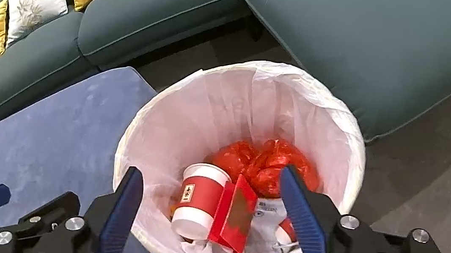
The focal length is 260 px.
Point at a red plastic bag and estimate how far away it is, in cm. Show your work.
Pixel: (232, 158)
Edge pixels: (223, 147), (246, 167)
Span in pixels = sqrt((246 - 223)^2 + (167 - 147)^2) = 30 px
Physical span ≈ 4.4 cm
Distance from the camera = focal length * physical span / span in pixels = 260 * 4.4 / 30 = 38.1 cm
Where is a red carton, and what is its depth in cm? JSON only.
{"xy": [229, 229], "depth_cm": 27.0}
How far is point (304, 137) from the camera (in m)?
0.317
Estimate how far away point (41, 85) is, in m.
0.942
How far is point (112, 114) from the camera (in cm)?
45.3
